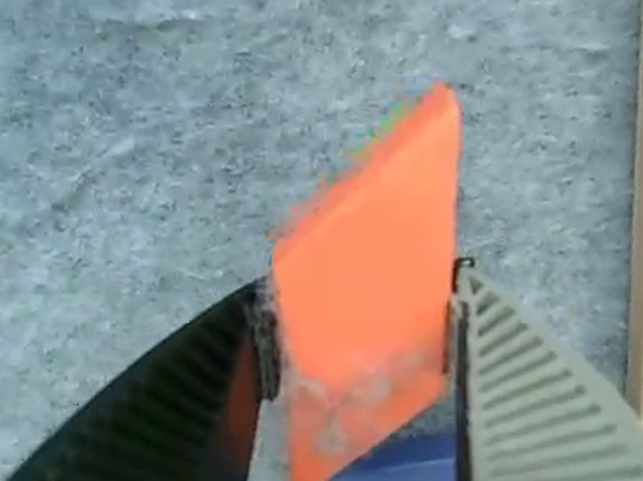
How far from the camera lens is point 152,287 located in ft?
0.496

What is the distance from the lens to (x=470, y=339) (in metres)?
0.109

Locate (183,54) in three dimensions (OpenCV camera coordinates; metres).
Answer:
(-0.023, -0.031, 0.129)

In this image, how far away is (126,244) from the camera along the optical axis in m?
0.147

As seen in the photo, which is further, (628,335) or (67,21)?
(628,335)

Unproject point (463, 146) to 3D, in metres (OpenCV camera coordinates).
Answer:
(0.025, -0.016, 0.136)

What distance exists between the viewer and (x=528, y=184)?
139 mm

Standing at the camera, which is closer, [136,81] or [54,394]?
[136,81]

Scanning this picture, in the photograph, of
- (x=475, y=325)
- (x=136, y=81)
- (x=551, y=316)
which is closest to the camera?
(x=475, y=325)

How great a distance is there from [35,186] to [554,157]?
0.093 metres

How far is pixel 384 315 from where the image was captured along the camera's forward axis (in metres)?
0.117

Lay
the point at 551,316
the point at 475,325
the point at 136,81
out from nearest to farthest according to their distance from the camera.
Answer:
1. the point at 475,325
2. the point at 136,81
3. the point at 551,316

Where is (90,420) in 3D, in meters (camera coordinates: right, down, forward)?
(-0.028, 0.022, 0.096)

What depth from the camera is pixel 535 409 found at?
0.310 ft

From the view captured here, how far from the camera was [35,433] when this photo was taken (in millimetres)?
170

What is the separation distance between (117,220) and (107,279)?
13 mm

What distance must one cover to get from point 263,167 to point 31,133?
0.041 m

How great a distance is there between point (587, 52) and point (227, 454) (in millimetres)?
85

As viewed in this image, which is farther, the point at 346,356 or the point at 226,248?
the point at 226,248

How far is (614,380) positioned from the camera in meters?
0.159

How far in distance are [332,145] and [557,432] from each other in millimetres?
65

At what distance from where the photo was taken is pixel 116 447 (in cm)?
9.3
